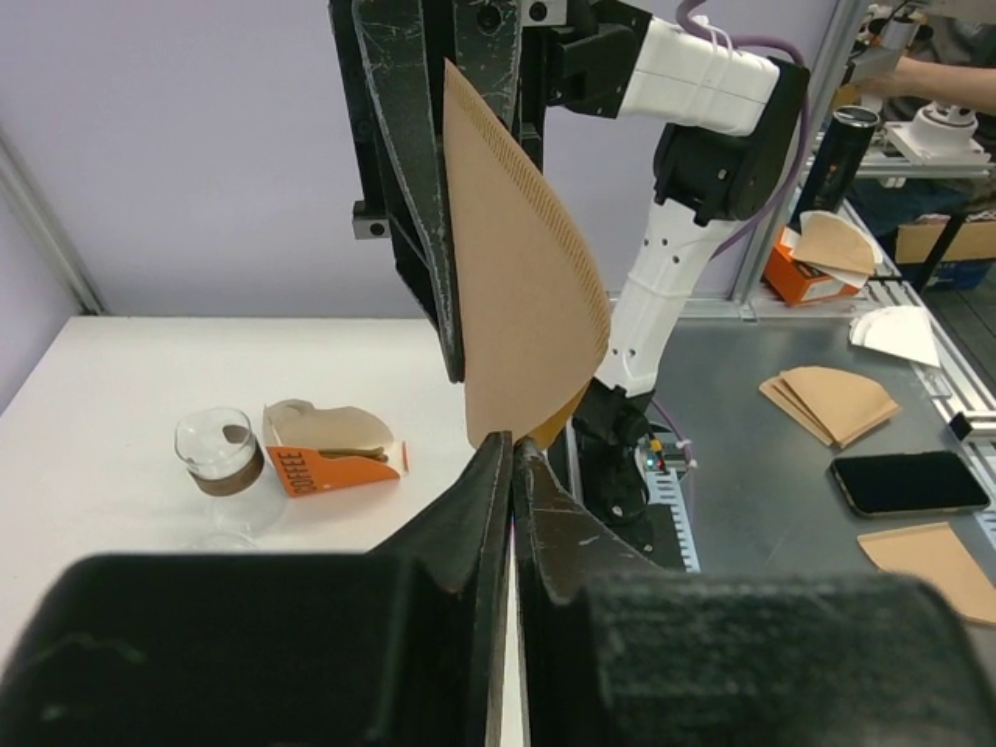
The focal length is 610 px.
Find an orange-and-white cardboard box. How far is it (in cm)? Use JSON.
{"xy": [322, 450], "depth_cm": 64.0}
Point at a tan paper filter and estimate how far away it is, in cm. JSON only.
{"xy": [534, 302], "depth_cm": 15.2}
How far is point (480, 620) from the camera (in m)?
0.05
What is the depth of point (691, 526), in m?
0.69
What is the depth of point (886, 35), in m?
0.87
